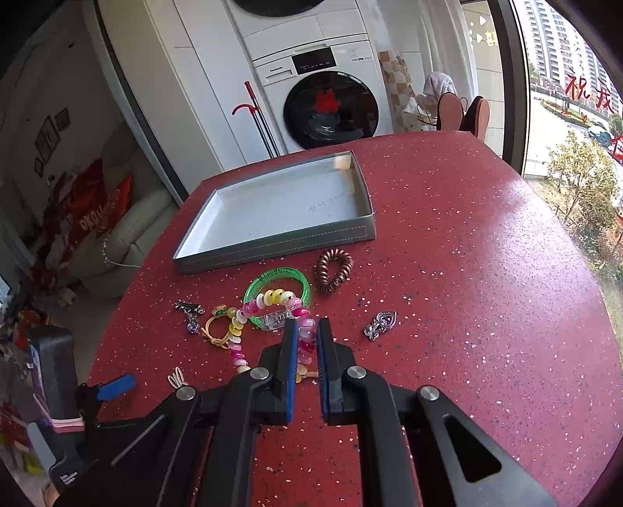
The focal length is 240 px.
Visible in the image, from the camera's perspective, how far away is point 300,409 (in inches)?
6.93

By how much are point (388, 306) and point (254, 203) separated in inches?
12.25

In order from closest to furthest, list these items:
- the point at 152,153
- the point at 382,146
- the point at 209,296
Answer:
the point at 209,296, the point at 382,146, the point at 152,153

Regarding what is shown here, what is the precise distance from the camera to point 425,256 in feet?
0.794

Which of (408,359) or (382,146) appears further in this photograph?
(382,146)

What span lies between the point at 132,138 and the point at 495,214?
180.5 centimetres

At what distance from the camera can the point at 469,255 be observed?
221mm

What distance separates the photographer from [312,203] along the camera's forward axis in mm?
366

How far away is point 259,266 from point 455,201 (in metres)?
0.289

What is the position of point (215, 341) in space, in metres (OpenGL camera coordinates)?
(-0.098, -0.082, -0.240)

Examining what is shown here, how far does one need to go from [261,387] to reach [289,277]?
0.688ft

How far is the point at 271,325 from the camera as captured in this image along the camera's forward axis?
9.29 inches

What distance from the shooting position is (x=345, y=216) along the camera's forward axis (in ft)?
1.057

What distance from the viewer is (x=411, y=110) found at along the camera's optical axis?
0.794 m

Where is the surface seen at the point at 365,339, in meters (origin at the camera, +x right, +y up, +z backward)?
(0.054, -0.065, -0.203)

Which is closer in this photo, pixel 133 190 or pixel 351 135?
pixel 351 135

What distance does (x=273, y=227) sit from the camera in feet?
1.163

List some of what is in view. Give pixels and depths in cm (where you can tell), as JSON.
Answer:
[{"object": "brown coil hair tie", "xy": [334, 269]}, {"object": "washing machine", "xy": [322, 98], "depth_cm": 100.1}, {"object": "silver heart pendant", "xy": [381, 324], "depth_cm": 20.2}, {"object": "table", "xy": [467, 273], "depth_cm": 20.8}]
